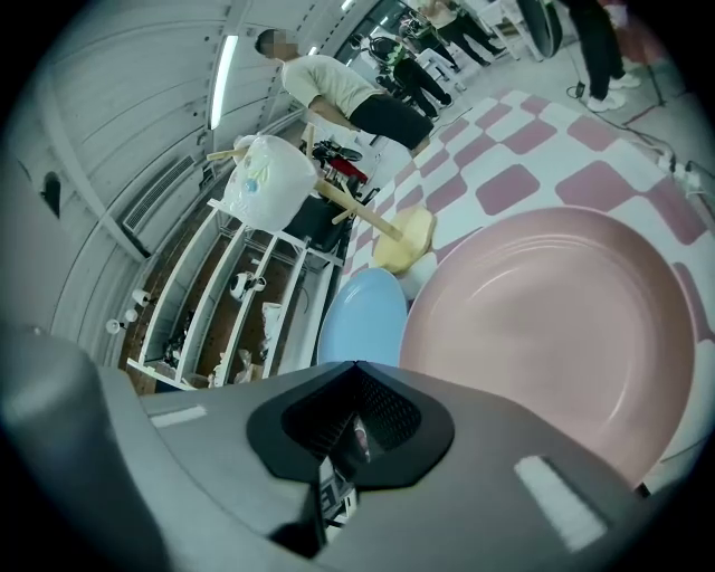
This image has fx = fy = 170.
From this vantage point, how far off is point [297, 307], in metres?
I'd say 2.335 m.

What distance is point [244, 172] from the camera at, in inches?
It's about 5.7 in away.

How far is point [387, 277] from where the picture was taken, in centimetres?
About 28.3 cm.

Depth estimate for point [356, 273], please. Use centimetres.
45.2 cm.

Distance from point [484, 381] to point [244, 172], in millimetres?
About 324 mm apart.

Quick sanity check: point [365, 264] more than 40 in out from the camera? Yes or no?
No

